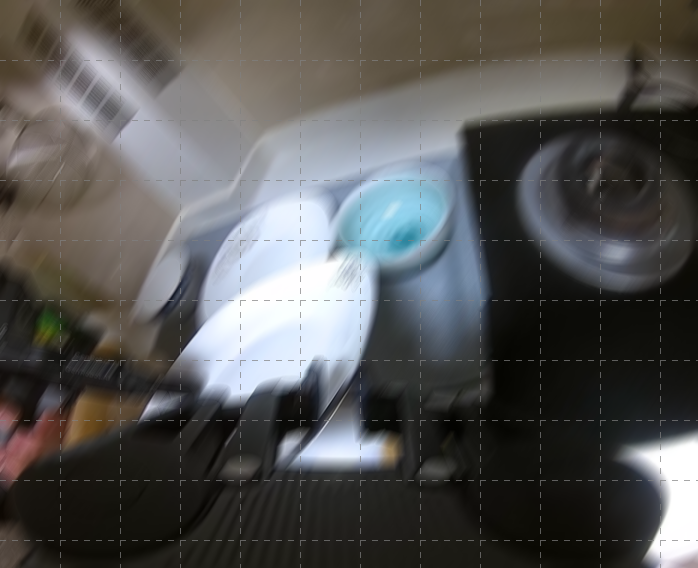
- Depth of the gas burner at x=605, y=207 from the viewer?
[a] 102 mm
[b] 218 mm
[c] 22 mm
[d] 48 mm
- b
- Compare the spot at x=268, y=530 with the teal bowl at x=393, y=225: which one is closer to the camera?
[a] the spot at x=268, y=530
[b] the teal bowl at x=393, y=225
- a
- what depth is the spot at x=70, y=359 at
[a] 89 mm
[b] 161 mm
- b
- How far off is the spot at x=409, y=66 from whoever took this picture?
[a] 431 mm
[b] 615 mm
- a
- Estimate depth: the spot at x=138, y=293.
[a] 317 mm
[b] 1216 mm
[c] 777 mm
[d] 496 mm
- d
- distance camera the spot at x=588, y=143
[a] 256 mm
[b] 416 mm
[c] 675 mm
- a
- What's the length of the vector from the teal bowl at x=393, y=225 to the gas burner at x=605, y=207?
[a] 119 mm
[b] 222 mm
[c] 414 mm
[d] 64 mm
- b
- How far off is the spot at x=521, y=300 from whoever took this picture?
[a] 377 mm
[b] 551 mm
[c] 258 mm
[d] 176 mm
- c
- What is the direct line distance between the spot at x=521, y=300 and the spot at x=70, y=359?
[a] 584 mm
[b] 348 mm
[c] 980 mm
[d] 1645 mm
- b
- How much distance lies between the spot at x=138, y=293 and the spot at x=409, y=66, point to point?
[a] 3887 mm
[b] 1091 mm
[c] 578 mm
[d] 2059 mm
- c
